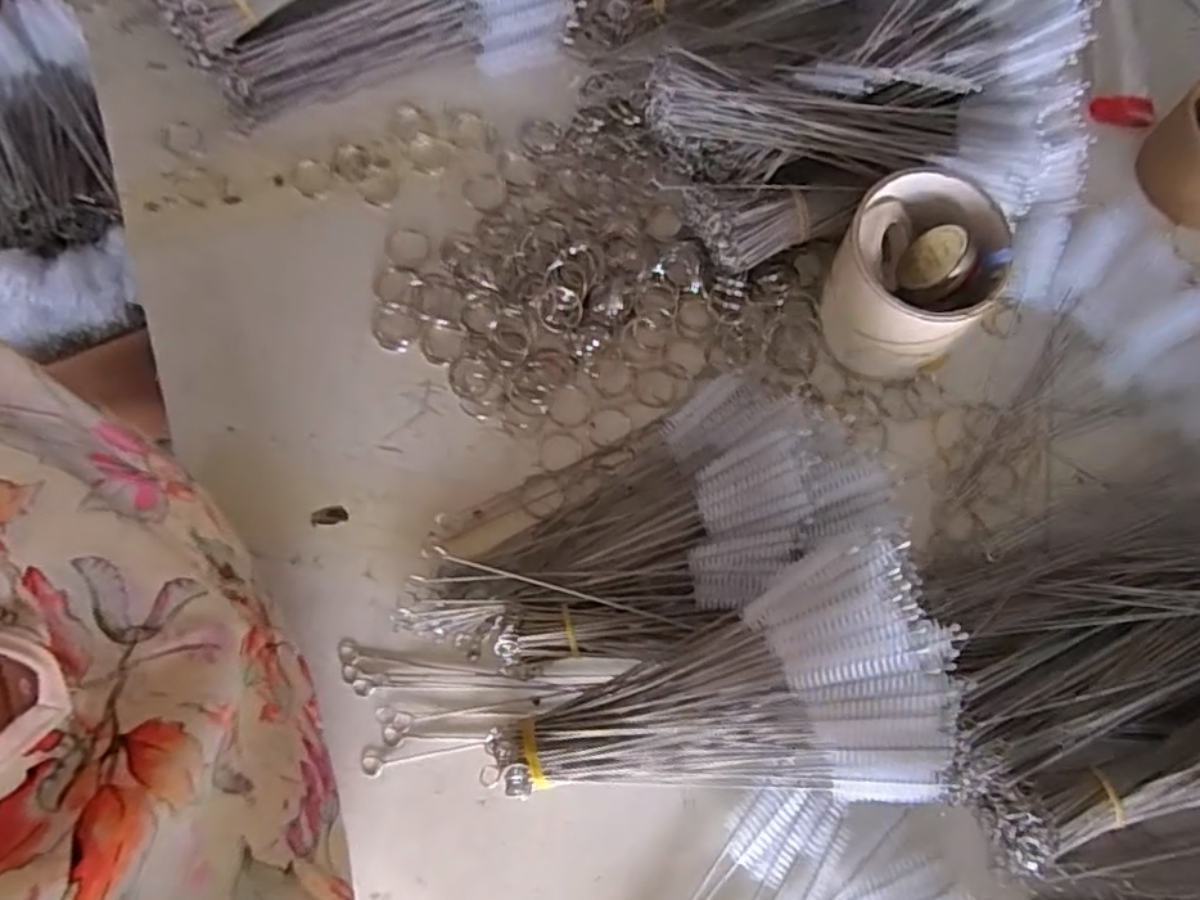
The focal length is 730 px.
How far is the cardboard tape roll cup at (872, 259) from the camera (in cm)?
39.3
